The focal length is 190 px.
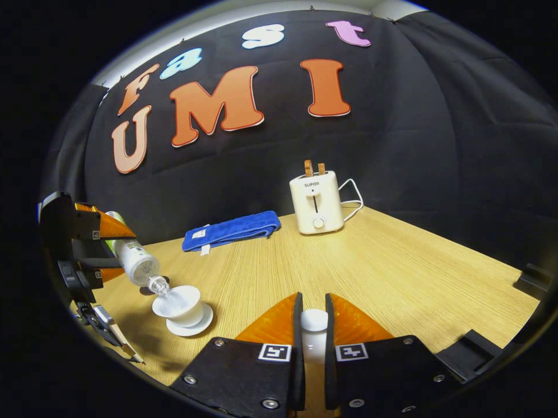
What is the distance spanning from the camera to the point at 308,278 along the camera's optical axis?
0.300 meters

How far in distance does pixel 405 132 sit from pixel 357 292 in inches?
28.29

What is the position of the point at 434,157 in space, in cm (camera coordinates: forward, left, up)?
(52.4, -60.4, 24.8)

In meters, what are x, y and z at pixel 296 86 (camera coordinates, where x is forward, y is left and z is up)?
(0.583, -0.041, 0.544)

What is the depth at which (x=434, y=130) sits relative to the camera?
48.9 cm

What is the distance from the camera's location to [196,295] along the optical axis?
216 millimetres

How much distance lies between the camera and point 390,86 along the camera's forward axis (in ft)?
1.749

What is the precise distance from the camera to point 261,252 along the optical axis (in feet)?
1.559

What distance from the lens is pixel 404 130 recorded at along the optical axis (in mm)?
567

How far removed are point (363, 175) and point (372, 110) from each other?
0.329 metres

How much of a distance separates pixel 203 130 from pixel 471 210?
1.153 m

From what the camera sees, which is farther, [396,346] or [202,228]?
[202,228]

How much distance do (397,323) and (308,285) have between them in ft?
0.530

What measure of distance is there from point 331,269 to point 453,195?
26.26 inches

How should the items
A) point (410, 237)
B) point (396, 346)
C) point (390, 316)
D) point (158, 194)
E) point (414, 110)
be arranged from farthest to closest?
point (158, 194), point (414, 110), point (410, 237), point (390, 316), point (396, 346)

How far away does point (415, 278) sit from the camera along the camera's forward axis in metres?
0.203

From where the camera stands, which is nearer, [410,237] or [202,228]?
[410,237]

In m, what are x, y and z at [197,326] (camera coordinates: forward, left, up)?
(0.187, 0.120, -0.175)

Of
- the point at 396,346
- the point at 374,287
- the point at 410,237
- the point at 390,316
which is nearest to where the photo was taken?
the point at 396,346

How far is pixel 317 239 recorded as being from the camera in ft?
1.554

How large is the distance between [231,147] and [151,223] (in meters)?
0.556

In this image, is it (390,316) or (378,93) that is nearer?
(390,316)

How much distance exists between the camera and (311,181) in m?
0.466
